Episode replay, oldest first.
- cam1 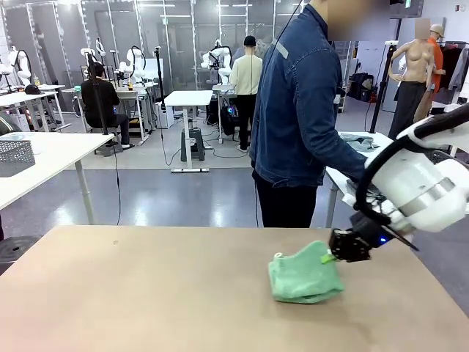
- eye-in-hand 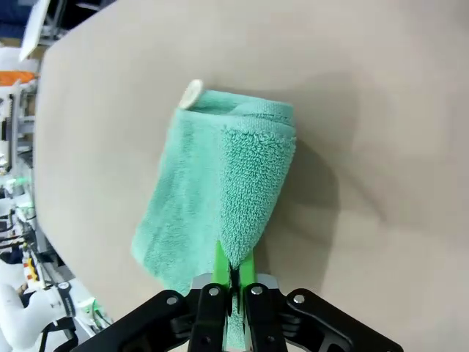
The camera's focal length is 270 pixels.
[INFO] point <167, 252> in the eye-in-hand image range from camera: 22.0 cm.
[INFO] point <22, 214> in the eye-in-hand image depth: 137.9 cm.
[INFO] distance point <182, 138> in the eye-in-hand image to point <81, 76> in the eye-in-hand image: 39.0 cm.
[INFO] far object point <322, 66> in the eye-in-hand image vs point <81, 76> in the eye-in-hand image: Point <81, 76> in the eye-in-hand image.
